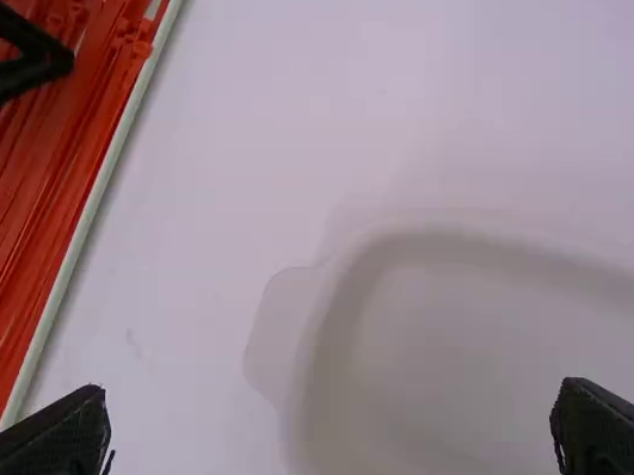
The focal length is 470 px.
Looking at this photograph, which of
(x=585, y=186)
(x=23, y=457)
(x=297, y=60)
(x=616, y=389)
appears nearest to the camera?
(x=23, y=457)

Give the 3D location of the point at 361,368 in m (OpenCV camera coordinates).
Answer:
(0.023, 0.067, 0.238)

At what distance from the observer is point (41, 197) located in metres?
0.29

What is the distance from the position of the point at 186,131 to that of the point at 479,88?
172 mm

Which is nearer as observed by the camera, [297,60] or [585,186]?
[585,186]

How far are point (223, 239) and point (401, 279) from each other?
0.334 feet

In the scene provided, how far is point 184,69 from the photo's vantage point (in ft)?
0.96

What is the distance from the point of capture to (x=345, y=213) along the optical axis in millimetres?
257

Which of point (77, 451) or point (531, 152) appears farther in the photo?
point (531, 152)

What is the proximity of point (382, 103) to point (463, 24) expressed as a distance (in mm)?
67

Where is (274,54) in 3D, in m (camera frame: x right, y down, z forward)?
(-0.026, -0.111, 0.285)

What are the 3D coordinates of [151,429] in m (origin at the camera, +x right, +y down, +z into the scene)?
(-0.089, 0.103, 0.254)

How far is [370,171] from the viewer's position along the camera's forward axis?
0.26 metres

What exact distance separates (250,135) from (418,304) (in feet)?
0.45

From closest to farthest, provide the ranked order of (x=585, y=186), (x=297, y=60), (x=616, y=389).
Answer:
(x=616, y=389) < (x=585, y=186) < (x=297, y=60)

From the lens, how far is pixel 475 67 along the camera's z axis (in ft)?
0.85

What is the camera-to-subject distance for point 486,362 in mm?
228

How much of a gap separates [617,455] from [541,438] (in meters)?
0.17

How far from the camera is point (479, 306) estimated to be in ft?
0.77

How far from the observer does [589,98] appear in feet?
0.81

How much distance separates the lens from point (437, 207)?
0.25 metres

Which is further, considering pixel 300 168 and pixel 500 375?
pixel 300 168

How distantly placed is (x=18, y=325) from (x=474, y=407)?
257 mm
